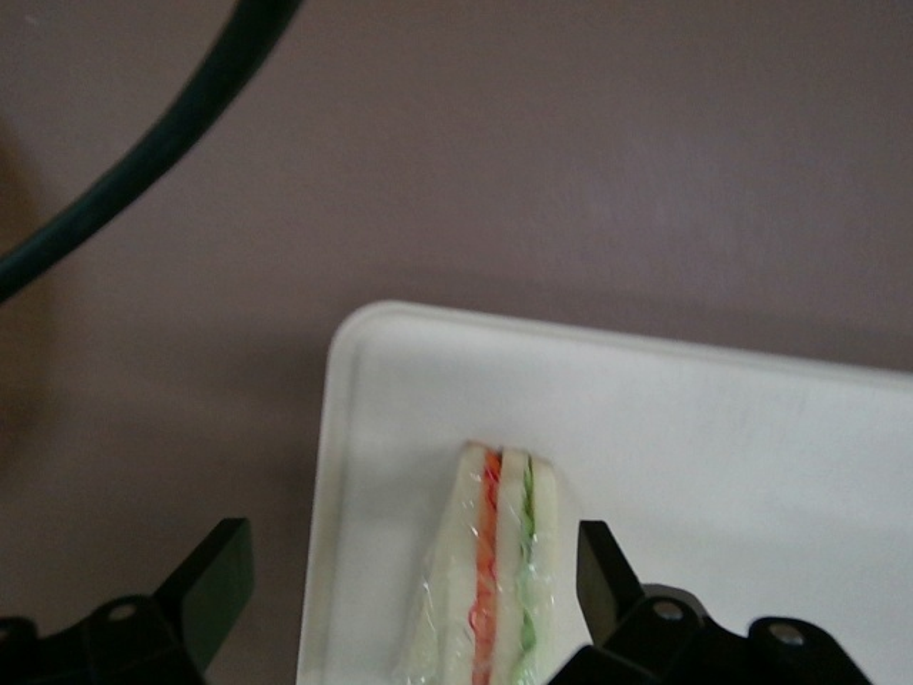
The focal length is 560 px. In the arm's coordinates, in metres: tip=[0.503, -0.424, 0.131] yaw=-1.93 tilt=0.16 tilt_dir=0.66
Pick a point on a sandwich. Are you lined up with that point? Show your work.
Sandwich: at (492, 572)
Spot straight below the gripper: (467, 431)
Error right in the image ~ 0.016 m
Error up in the image ~ -0.053 m
Image right, in the arm's axes = (cos(yaw), sin(yaw)) = (cos(-1.93), sin(-1.93)) = (-0.352, -0.936)
Image up, in the arm's axes = (-sin(yaw), cos(yaw)) = (0.936, -0.352)
Move = error right * image right + error up * image up = 0.016 * (-0.352, -0.936) + (-0.053) * (0.936, -0.352) = (-0.055, 0.004) m
Target = tip + move = (0.503, -0.424) + (-0.055, 0.004) = (0.448, -0.420) m
Distance to move = sqrt((-0.055)**2 + 0.004**2) = 0.055 m
Lined up (within 0.02 m)? 0.055 >= 0.02, so no
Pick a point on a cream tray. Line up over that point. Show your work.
Cream tray: at (743, 473)
Spot straight below the gripper: (467, 431)
Error right in the image ~ 0.136 m
Error up in the image ~ -0.019 m
Image right, in the arm's axes = (cos(yaw), sin(yaw)) = (cos(-1.93), sin(-1.93)) = (-0.352, -0.936)
Image up, in the arm's axes = (-sin(yaw), cos(yaw)) = (0.936, -0.352)
Move = error right * image right + error up * image up = 0.136 * (-0.352, -0.936) + (-0.019) * (0.936, -0.352) = (-0.066, -0.121) m
Target = tip + move = (0.503, -0.424) + (-0.066, -0.121) = (0.437, -0.545) m
Distance to move = sqrt((-0.066)**2 + (-0.121)**2) = 0.138 m
Lined up to begin with (within 0.02 m)? 0.138 >= 0.02, so no
